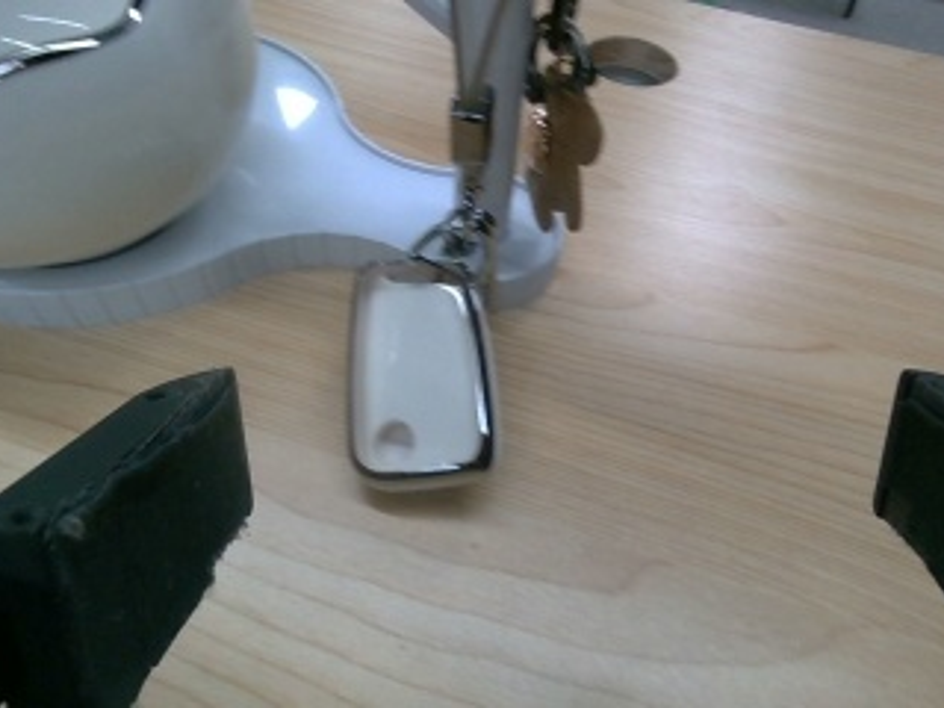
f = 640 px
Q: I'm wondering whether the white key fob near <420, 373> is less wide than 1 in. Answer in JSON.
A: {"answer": false}
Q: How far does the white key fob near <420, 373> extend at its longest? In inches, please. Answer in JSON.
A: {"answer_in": 2.5}
